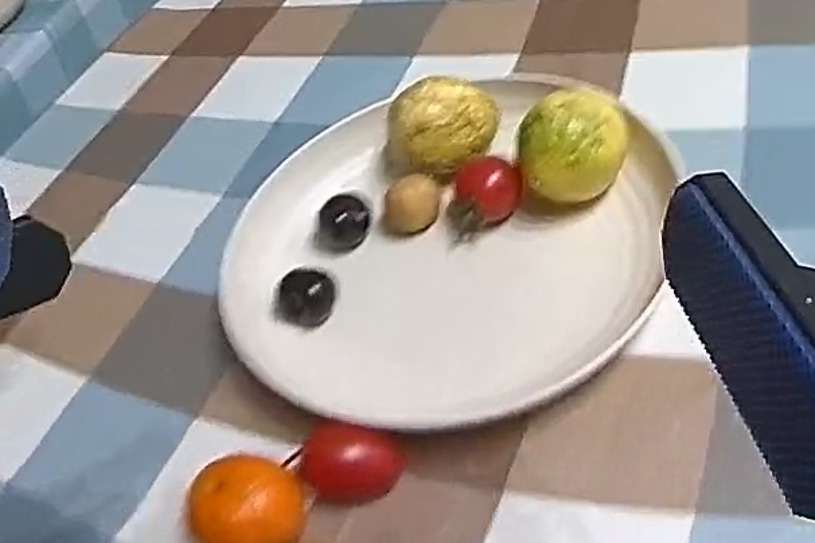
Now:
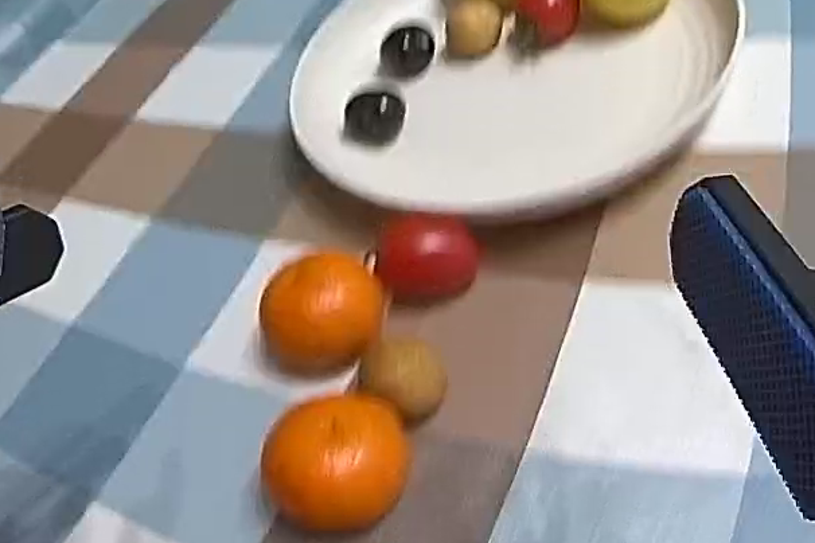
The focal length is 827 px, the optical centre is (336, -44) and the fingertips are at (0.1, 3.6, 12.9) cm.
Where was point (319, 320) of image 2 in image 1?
[239, 527]
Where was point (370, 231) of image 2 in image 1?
[295, 426]
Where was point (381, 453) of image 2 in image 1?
out of view
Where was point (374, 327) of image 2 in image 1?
[294, 533]
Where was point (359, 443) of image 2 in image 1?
out of view
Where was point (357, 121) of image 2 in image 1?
[287, 302]
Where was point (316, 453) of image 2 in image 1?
out of view
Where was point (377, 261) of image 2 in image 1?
[299, 463]
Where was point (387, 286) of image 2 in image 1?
[310, 488]
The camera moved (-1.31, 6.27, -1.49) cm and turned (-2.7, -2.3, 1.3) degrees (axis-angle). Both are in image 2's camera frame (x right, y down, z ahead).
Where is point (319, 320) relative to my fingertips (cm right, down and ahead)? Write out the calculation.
Same point in image 1: (239, 527)
Lens distortion: too large to triangulate
Depth ≈ 25.5 cm
Right of the camera ≈ -0.6 cm
Down from the camera ≈ 12.1 cm
Offset = (right, down, depth) - fingertips = (-0.6, 12.1, 25.5) - (0.1, 3.6, 12.9) = (-0.7, 8.5, 12.6) cm
Between the fingers? no
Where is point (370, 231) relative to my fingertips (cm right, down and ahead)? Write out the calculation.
Same point in image 1: (295, 426)
Lens distortion: too large to triangulate
Depth ≈ 32.5 cm
Right of the camera ≈ 1.4 cm
Down from the camera ≈ 11.3 cm
Offset = (right, down, depth) - fingertips = (1.4, 11.3, 32.5) - (0.1, 3.6, 12.9) = (1.3, 7.7, 19.6) cm
Between the fingers? no
